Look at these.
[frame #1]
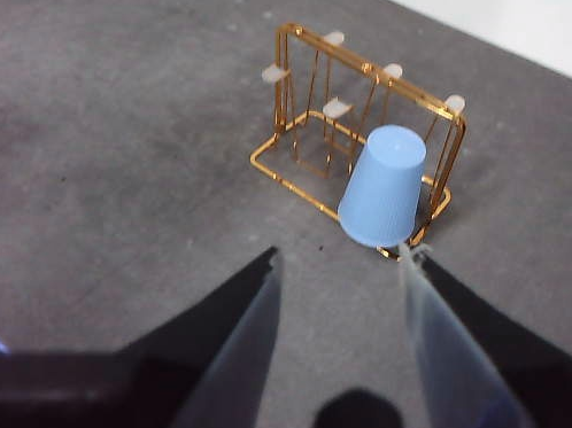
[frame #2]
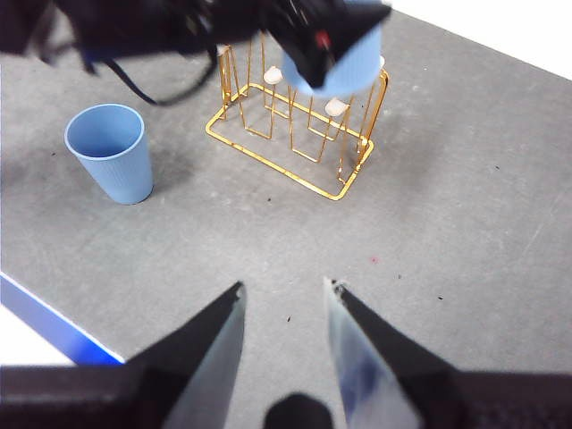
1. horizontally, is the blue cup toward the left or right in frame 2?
left
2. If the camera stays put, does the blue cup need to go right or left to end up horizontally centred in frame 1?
left
